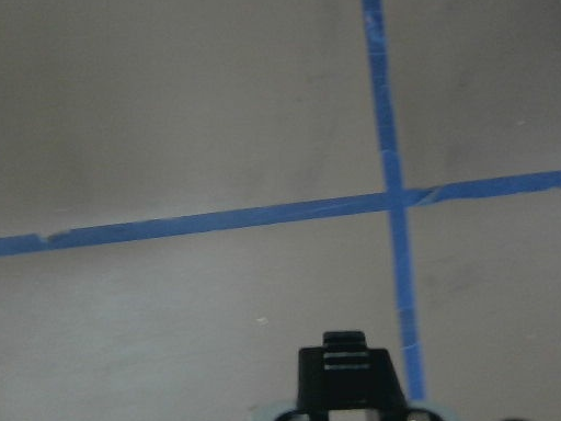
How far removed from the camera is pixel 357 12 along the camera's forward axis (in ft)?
0.84

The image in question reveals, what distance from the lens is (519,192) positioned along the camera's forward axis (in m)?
0.27

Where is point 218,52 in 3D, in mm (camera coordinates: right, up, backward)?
(-32, 81, -260)

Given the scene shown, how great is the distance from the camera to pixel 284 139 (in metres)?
0.27

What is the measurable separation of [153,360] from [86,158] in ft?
0.38

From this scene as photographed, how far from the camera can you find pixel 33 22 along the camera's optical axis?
25.8cm

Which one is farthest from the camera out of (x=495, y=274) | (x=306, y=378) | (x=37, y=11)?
(x=495, y=274)

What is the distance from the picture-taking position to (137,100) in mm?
265

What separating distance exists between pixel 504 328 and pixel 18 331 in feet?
0.89

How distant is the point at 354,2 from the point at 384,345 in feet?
0.61

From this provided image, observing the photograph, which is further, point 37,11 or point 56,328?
point 56,328

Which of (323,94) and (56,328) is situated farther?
(56,328)

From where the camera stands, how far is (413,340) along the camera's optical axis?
0.943 feet

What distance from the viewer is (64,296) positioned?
28.4 cm

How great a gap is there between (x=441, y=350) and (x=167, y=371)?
0.15 metres

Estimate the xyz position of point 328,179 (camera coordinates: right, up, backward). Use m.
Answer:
(0.025, 0.017, -0.271)

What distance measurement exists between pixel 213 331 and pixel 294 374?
2.05 inches

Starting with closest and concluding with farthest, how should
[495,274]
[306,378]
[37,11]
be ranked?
[306,378] < [37,11] < [495,274]

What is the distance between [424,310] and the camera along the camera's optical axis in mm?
284

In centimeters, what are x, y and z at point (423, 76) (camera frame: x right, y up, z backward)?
(7.5, 7.0, -26.1)

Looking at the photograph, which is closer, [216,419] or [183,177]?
[183,177]

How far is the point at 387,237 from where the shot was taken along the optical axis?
27.7cm

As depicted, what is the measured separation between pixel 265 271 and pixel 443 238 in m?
0.10
